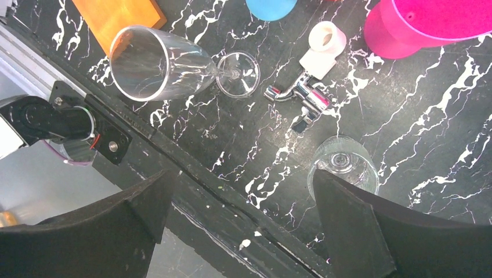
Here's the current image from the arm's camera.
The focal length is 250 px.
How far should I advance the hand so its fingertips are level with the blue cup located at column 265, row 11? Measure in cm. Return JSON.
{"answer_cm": 27.5}
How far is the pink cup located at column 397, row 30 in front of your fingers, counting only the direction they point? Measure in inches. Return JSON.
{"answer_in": 4.0}
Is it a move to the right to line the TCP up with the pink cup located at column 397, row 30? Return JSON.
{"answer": true}
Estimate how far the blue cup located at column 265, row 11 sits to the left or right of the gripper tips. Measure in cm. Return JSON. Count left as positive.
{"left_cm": -3.2}
